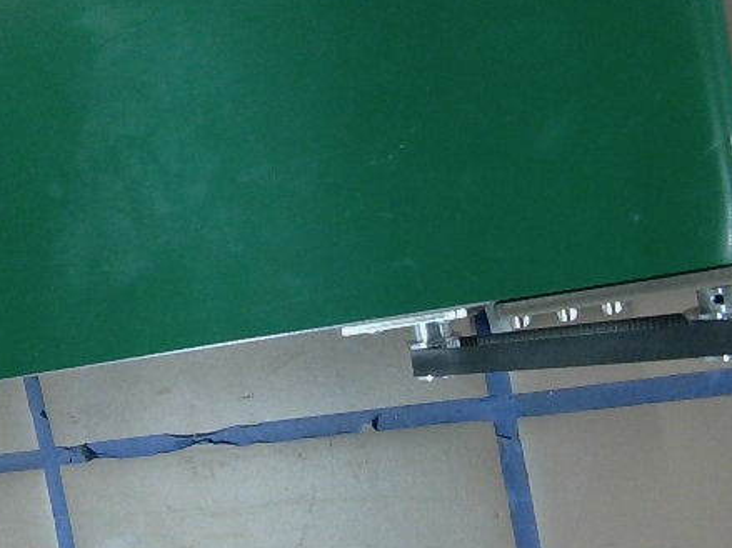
In terms of distance to the camera, between pixel (205, 492) and pixel (447, 278) the larger belongs to pixel (205, 492).
Depth-wise, pixel (102, 458) exceeds pixel (19, 154) by 0.09 m.
In camera coordinates, pixel (150, 89) has a depth of 0.28 m.
